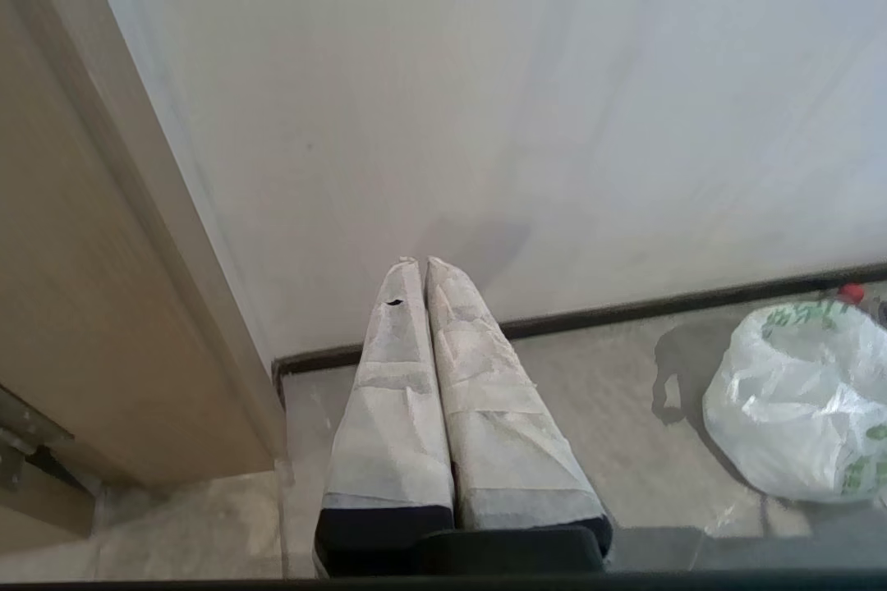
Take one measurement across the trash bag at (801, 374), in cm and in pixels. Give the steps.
True size ≈ 26.0 cm
Opposite edges: (801, 303), (801, 499)
Apparent size = 499 - 303 = 196 px
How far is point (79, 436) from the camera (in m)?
0.578
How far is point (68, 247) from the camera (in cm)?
35.1
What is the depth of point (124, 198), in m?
0.333
